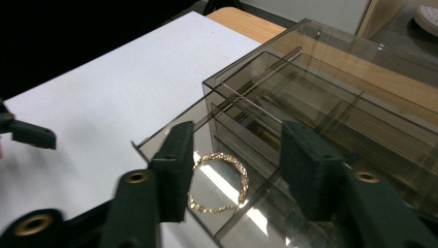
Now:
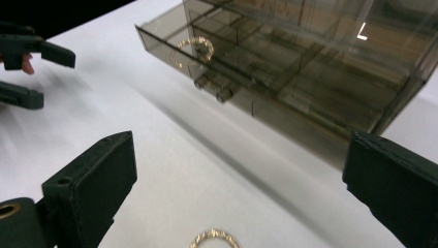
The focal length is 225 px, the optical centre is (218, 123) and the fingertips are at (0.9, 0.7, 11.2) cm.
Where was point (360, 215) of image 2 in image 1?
out of view
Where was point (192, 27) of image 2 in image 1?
[214, 122]
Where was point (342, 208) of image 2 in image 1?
out of view
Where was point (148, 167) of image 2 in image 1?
out of view
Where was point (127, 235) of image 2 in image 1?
out of view
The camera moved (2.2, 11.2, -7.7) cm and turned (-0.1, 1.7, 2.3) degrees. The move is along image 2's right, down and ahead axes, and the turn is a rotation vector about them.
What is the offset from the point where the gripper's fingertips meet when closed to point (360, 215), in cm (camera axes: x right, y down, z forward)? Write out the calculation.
In image 1: out of view, so can't triangulate
Depth by eye ≈ 18.9 cm
Right of the camera = (x - centre x) × depth / focal length = (360 - 218) × 18.9 / 225 = 11.9 cm
Down from the camera = (y - centre y) × depth / focal length = (215 - 123) × 18.9 / 225 = 7.7 cm
Offset = (right, down, depth) - fingertips = (11.9, 7.7, 18.9) - (0.9, 0.7, 11.2) = (11.0, 7.0, 7.7) cm
Between the fingers? no
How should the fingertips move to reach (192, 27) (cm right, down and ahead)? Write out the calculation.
In image 1: (214, 122)
Lens distortion: small
With the camera's turn undone = (214, 122) rotated by (0.1, -1.7, -2.3) degrees = (207, 122)
Parallax in y = 122 - 27 = 95 px
Pixels from centre = 122 - 123 = -1 px
Depth = (focal length × move down - pixels from centre × move ahead) / parallax = (225 × 11.2 - (-1) × (-7.7)) / 95 = (2520 - 7.7) / 95 = 2512.3 / 95 = 26.4 cm
Right of the camera = (x - centre x) × depth / focal length = (192 - 218) × 26.4 / 225 = -3.1 cm
Down from the camera = (y - centre y) × depth / focal length = (27 - 123) × 26.4 / 225 = -11.3 cm
Offset = (right, down, depth) - fingertips = (-3.1, -11.3, 26.4) - (0.9, 0.7, 11.2) = (-4.0, -12.0, 15.2) cm
Between the fingers? no
